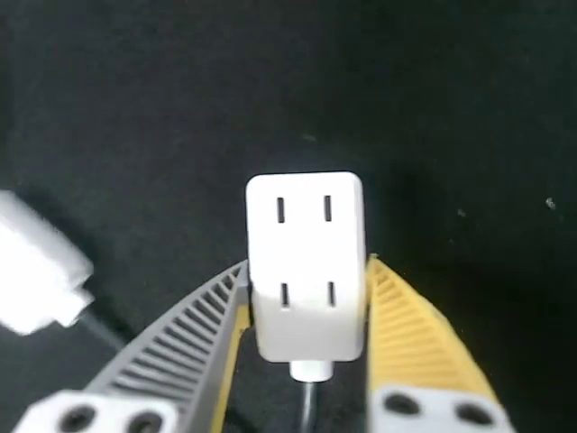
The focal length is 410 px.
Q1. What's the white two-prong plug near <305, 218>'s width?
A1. To grasp the white two-prong plug near <305, 218>, the gripper must open about 0.029 m.

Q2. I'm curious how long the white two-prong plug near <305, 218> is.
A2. The actual length of the white two-prong plug near <305, 218> is close to 0.056 m.

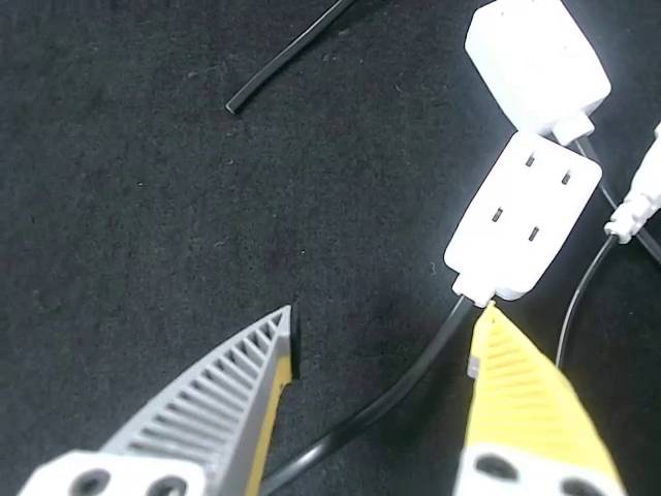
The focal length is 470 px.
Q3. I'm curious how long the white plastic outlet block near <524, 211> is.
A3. The actual length of the white plastic outlet block near <524, 211> is close to 0.057 m.

